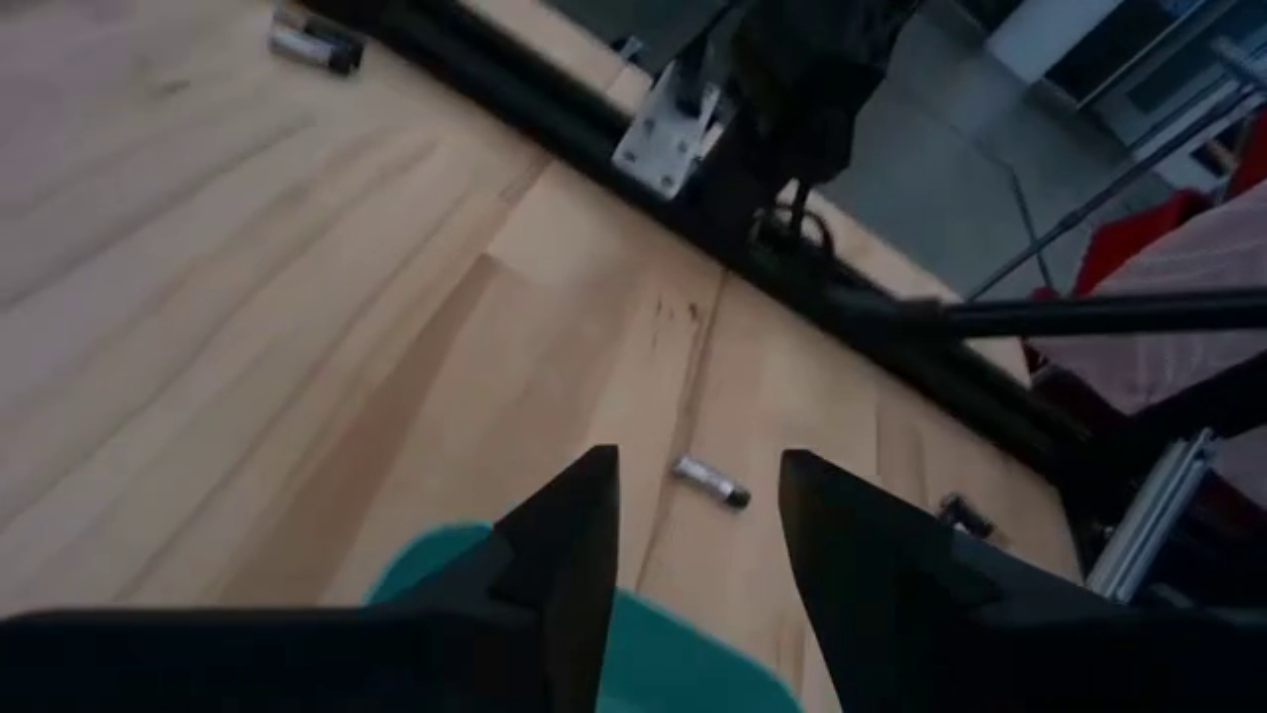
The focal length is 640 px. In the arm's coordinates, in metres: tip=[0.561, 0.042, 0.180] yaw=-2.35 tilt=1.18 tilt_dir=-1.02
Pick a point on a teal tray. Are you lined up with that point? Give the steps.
Teal tray: at (672, 664)
Spot straight below the gripper: below the image
Error right in the image ≈ 0.076 m
Error up in the image ≈ 0.020 m
Image right, in the arm's axes = (cos(yaw), sin(yaw)) = (cos(-2.35), sin(-2.35)) = (-0.703, -0.711)
Image up, in the arm's axes = (-sin(yaw), cos(yaw)) = (0.711, -0.703)
Move = error right * image right + error up * image up = 0.076 * (-0.703, -0.711) + 0.020 * (0.711, -0.703) = (-0.039, -0.068) m
Target = tip + move = (0.561, 0.042) + (-0.039, -0.068) = (0.522, -0.026) m
Distance to move = sqrt((-0.039)^2 + (-0.068)^2) = 0.078 m
Lined up (within 0.02 m)? 0.078 >= 0.02, so no
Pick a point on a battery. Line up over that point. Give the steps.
Battery: at (711, 482)
Spot straight below the gripper: below the image
Error right in the image ≈ 0.115 m
Error up in the image ≈ 0.121 m
Image right, in the arm's axes = (cos(yaw), sin(yaw)) = (cos(-2.35), sin(-2.35)) = (-0.703, -0.711)
Image up, in the arm's axes = (-sin(yaw), cos(yaw)) = (0.711, -0.703)
Move = error right * image right + error up * image up = 0.115 * (-0.703, -0.711) + 0.121 * (0.711, -0.703) = (0.005, -0.167) m
Target = tip + move = (0.561, 0.042) + (0.005, -0.167) = (0.566, -0.125) m
Distance to move = sqrt(0.005^2 + (-0.167)^2) = 0.167 m
Lined up already (within 0.02 m)? 0.167 >= 0.02, so no
